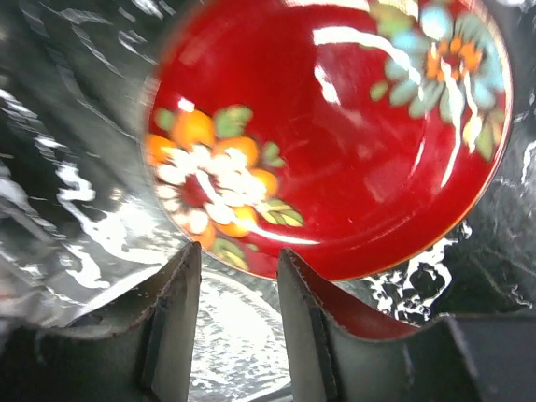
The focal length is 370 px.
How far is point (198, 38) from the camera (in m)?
0.153
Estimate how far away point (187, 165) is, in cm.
17.7
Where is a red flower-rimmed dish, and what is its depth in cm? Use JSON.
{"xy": [329, 117], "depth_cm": 16.7}
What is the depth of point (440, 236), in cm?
18.4
